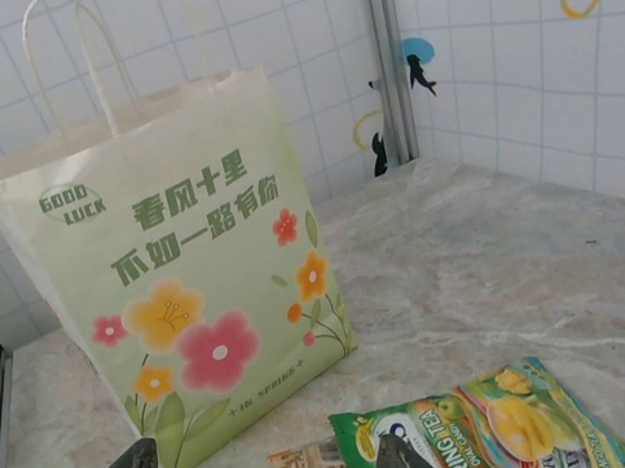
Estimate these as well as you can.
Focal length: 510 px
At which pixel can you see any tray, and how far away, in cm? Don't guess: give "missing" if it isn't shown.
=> missing
Would a move to the left bring the gripper in line with the green packet @ (447, 453)? Return a boolean. Don't guess: give "missing" if it isn't shown.
=> False
